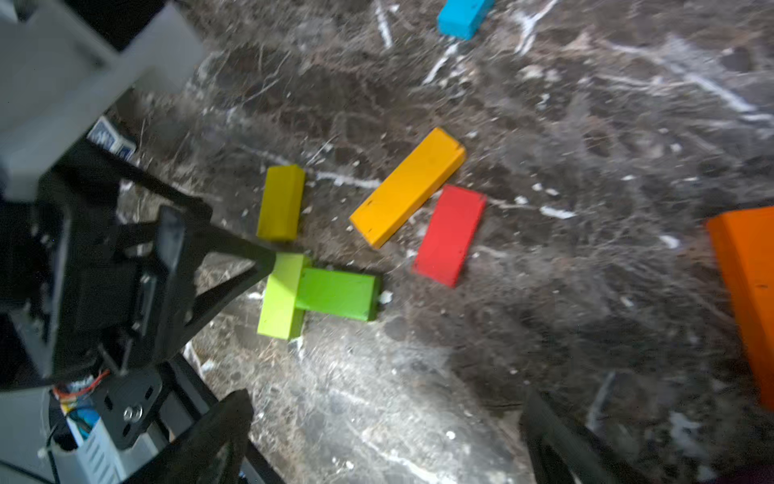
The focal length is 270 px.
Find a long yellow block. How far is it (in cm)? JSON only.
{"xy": [433, 160], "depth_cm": 19.3}
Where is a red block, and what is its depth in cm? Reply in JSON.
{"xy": [460, 205], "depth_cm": 18.0}
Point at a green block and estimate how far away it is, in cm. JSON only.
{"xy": [334, 293], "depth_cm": 19.5}
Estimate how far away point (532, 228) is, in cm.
17.8
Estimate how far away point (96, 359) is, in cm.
11.1
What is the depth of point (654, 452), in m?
0.137
